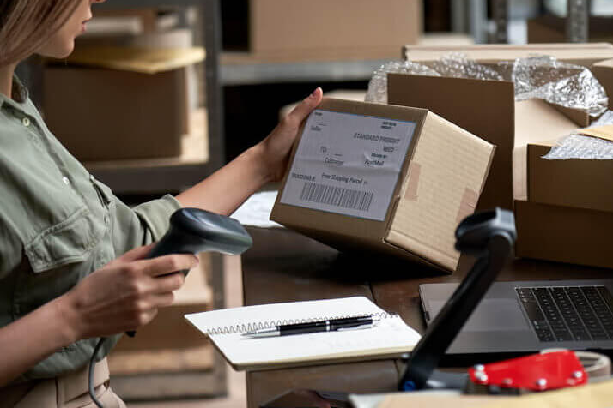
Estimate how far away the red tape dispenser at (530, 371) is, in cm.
162.8
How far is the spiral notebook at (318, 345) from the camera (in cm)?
188.9
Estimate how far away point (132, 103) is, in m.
3.484
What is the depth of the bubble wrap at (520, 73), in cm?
245.5
